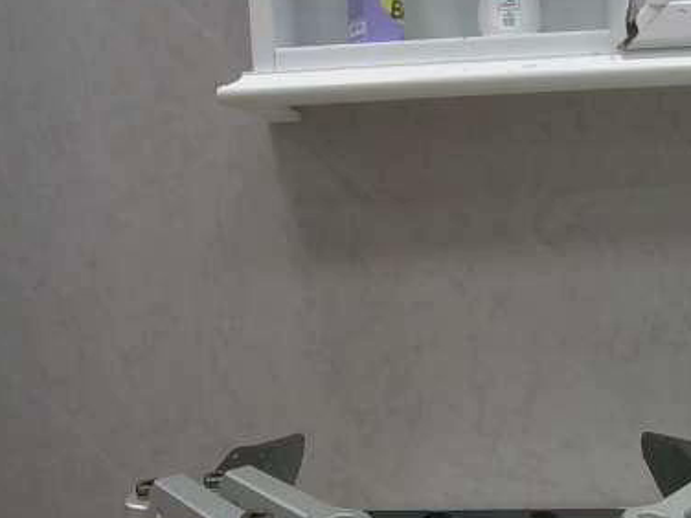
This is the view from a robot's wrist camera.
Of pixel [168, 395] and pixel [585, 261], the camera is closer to pixel [585, 261].
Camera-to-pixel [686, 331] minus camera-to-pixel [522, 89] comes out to 0.08 meters.
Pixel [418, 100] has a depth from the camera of 0.59 meters.
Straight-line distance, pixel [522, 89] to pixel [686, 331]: 0.27 meters.
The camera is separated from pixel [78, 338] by 0.72 meters.
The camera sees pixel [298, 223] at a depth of 0.67 meters.
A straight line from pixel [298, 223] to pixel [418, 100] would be 0.16 meters long.
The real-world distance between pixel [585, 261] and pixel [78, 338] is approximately 0.48 meters.
